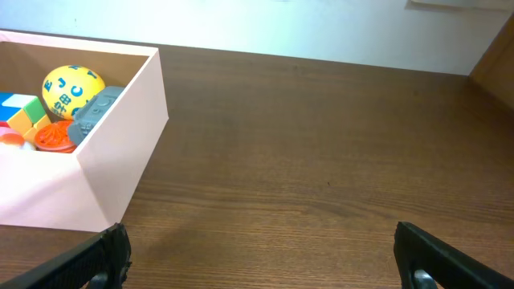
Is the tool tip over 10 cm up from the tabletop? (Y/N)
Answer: Y
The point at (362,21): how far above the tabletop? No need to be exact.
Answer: Its height is 9 cm.
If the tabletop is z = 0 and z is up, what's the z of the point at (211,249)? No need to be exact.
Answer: It's 0 cm up.
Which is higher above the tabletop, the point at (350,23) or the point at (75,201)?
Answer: The point at (350,23) is higher.
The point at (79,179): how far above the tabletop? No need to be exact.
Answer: It's 8 cm up.
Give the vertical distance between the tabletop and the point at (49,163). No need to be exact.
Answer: It's 9 cm up.
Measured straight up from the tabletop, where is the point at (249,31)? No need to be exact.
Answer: Its height is 5 cm.
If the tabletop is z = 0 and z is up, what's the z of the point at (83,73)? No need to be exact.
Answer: It's 8 cm up.
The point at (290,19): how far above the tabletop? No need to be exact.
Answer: It's 8 cm up.
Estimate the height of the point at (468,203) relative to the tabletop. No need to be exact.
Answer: Its height is 0 cm.
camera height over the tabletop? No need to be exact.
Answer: The camera is at 24 cm.
